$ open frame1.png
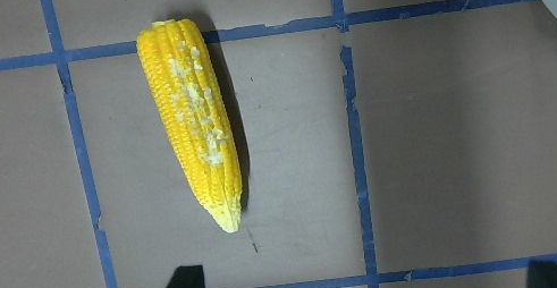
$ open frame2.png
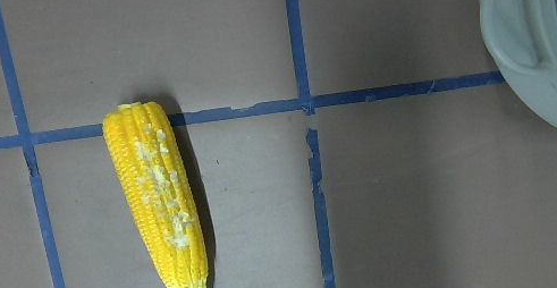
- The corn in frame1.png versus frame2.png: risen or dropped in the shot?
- risen
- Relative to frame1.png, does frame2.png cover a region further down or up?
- up
